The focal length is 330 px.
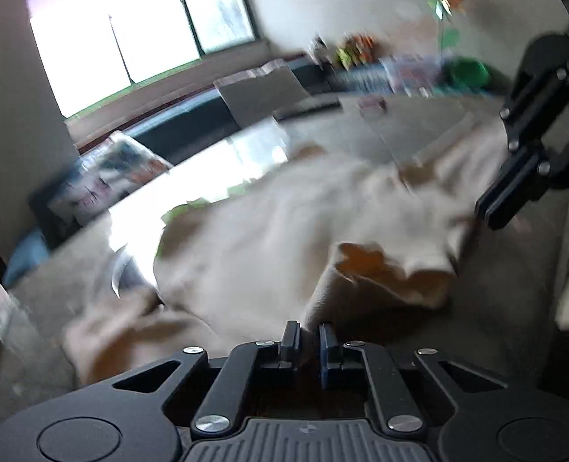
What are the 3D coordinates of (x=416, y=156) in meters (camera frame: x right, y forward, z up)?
(0.161, 0.379, 0.094)

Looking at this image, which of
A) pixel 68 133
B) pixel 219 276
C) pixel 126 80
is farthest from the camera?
pixel 126 80

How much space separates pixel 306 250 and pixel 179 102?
232.1cm

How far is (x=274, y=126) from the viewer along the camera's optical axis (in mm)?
744

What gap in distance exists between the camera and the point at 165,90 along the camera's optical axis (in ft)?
7.99

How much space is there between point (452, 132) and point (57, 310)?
0.59 meters

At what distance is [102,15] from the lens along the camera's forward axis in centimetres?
198.3

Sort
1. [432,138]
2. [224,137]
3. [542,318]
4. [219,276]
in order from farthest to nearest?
[224,137], [432,138], [219,276], [542,318]

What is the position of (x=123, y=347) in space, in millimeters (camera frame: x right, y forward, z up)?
(-124, 218, -85)

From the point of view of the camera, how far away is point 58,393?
220mm

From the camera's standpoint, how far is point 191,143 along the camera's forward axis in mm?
1948

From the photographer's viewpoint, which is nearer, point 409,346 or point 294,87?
point 409,346

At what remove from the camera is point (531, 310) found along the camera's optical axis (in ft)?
0.52

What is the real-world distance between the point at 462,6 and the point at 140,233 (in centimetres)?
206.2

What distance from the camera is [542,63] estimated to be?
5.63 inches

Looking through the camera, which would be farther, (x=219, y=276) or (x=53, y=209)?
(x=53, y=209)

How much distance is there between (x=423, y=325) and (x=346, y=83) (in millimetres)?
2443

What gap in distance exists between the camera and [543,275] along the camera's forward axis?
0.577ft

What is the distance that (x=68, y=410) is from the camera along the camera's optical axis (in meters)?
0.06

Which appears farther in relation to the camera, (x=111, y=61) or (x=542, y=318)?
(x=111, y=61)

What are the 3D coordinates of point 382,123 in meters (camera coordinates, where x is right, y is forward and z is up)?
(0.169, 0.545, 0.192)

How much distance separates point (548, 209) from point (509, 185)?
0.13 m

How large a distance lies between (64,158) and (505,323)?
2106 mm
